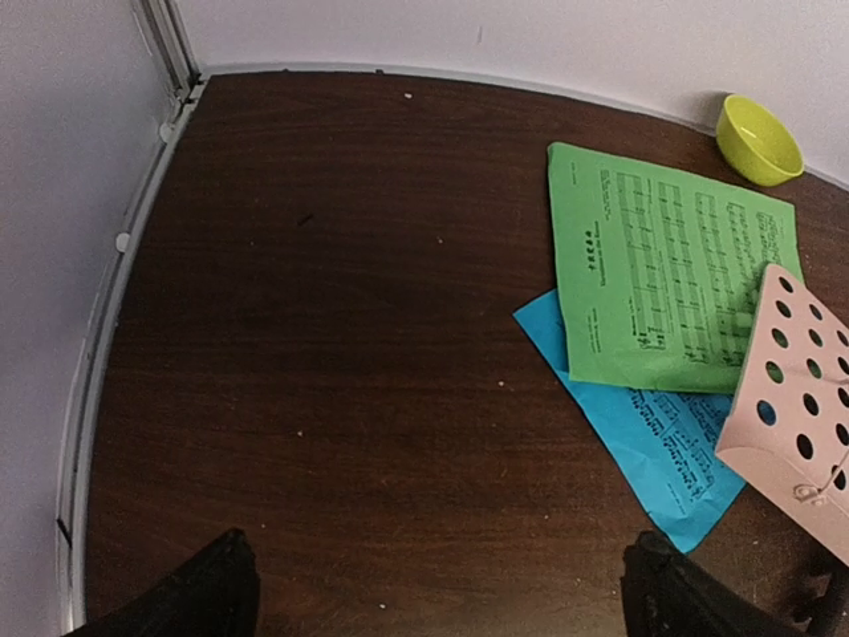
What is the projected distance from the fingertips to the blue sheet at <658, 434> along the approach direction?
Looks like 6.4 in.
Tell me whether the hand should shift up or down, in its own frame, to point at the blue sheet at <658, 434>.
Move the gripper down.
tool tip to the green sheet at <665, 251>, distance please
It's 13.1 in.
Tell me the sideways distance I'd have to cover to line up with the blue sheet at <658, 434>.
It comes to 6.0 in to the right.
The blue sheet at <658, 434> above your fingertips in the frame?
Yes.
